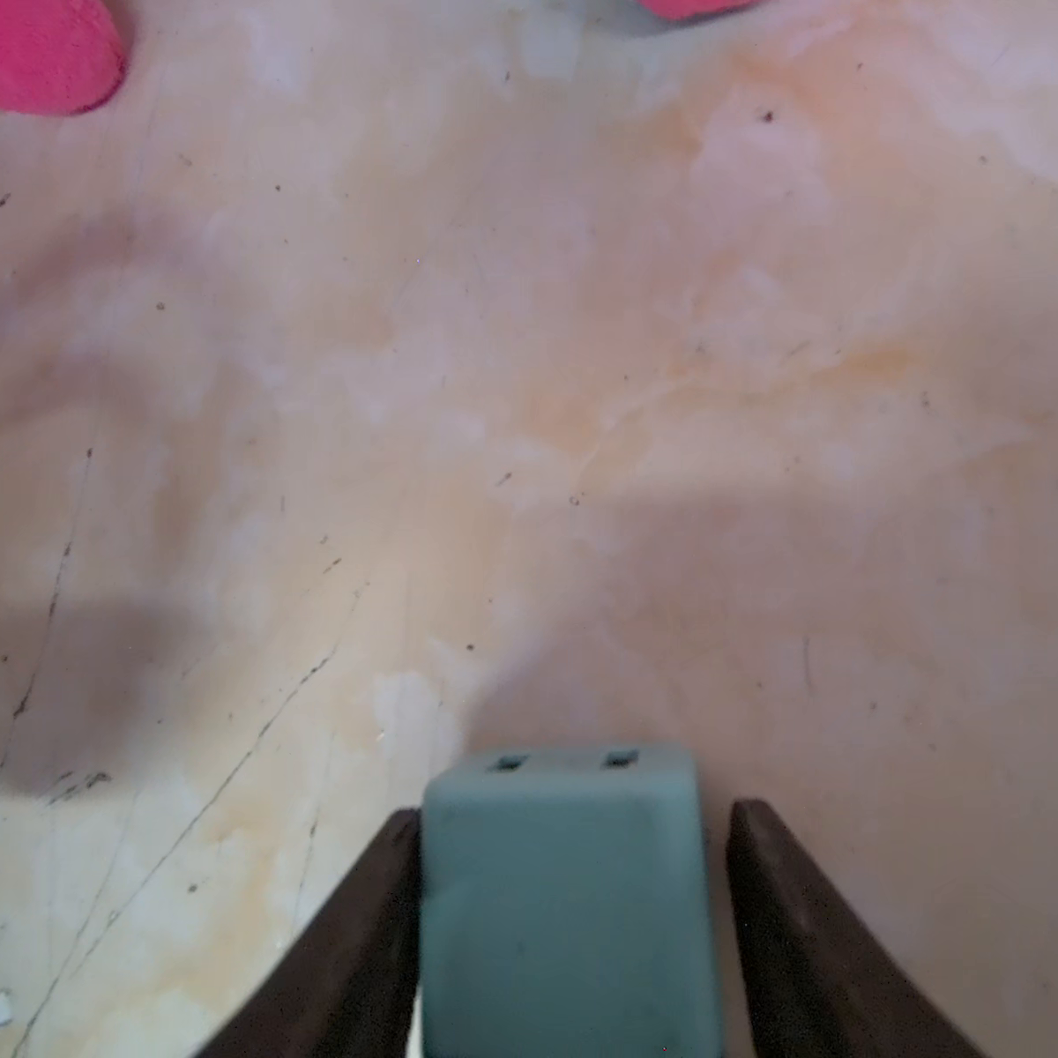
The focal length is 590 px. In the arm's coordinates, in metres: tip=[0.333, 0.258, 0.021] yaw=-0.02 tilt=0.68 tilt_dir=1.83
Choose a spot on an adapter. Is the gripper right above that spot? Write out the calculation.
Adapter: at (565, 898)
Going straight down, the gripper lands at: (577, 858)
Error right in the picture: about 0.001 m
Error up in the picture: about 0.000 m
Picture right, in the arm's axes = (cos(yaw), sin(yaw)) = (cos(-0.02), sin(-0.02)) = (1.000, -0.020)
Picture up, in the arm's axes = (-sin(yaw), cos(yaw)) = (0.020, 1.000)
Move = error right * picture right + error up * picture up = 0.001 * (1.000, -0.020) + 0.000 * (0.020, 1.000) = (0.001, 0.000) m
New position = tip + move = (0.333, 0.258) + (0.001, 0.000) = (0.334, 0.258) m
Length of the move = sqrt(0.001^2 + 0.000^2) = 0.001 m
Lined up (within 0.02 m)? 0.001 < 0.02, so yes
